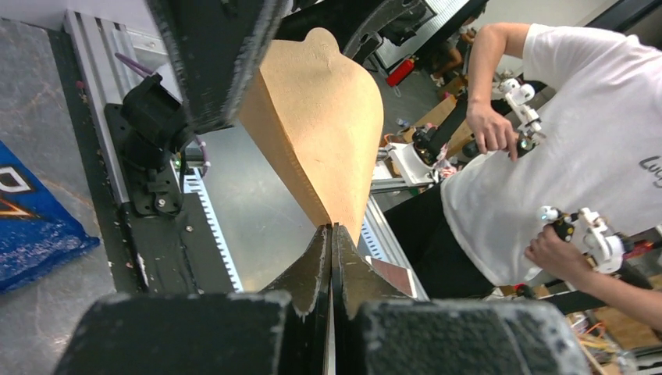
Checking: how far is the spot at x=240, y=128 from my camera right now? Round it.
71 cm
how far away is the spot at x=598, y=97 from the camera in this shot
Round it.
73 cm
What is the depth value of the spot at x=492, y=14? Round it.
378 cm
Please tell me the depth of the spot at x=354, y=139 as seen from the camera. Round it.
17 cm
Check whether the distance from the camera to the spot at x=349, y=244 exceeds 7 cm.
yes
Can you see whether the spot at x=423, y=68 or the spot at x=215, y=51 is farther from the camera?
the spot at x=423, y=68
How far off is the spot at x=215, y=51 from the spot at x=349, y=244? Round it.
7 cm
